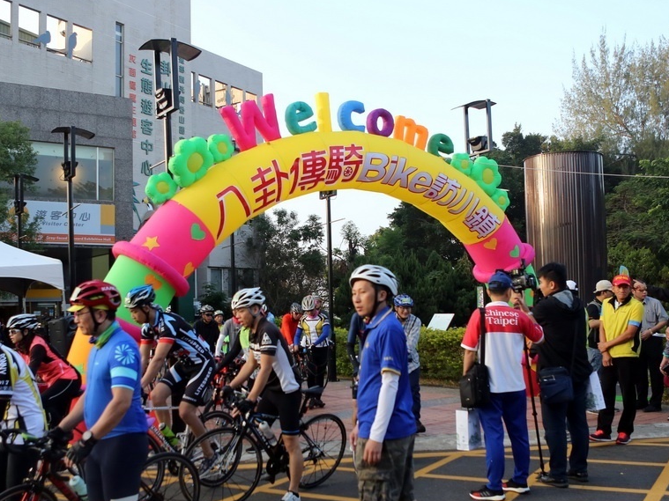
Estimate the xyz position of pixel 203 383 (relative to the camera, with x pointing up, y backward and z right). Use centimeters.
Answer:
(-120, -601, -119)

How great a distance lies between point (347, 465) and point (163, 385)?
85.1 inches

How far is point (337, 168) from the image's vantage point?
34.0 ft

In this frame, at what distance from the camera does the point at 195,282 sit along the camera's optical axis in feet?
113

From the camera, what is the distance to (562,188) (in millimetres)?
15723

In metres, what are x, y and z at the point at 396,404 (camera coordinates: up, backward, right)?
(-0.84, -3.69, 0.33)

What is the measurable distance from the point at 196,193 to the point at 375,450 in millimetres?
6083

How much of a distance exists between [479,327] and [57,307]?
25.1 m

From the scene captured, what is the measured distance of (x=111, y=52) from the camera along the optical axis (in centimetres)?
3282

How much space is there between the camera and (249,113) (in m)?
9.60

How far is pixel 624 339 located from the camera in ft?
25.4

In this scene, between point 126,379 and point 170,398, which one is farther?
point 170,398

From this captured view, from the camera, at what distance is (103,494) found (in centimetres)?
362

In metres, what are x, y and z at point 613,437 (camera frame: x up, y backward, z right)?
(-2.20, -8.11, 3.27)

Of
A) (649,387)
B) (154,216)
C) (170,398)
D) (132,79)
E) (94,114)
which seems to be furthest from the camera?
(132,79)

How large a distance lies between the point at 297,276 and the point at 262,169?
88.8ft

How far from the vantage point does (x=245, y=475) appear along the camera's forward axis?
232 inches

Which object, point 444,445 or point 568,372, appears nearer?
point 568,372

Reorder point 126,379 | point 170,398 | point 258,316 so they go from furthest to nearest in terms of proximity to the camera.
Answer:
point 170,398 > point 258,316 > point 126,379

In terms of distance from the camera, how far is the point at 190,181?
9.01 metres

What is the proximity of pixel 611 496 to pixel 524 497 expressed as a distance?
0.70 metres

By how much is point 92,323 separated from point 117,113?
2654cm

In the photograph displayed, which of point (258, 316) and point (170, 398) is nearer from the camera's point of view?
point (258, 316)
